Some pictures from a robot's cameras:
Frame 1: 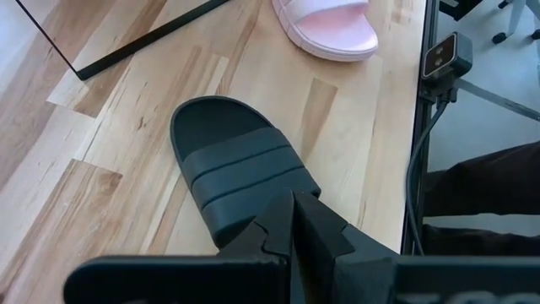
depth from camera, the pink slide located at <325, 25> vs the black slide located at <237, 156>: farther
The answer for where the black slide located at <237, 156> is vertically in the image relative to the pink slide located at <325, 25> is down.
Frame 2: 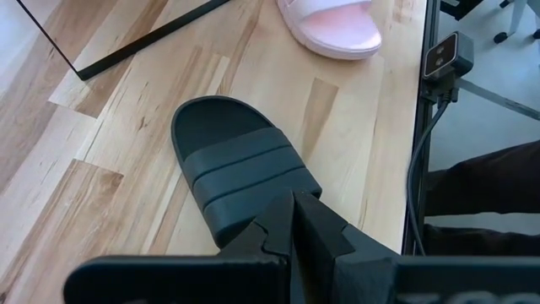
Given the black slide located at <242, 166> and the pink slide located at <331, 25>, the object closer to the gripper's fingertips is the black slide.
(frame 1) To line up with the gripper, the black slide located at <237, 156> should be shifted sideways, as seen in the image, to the right.
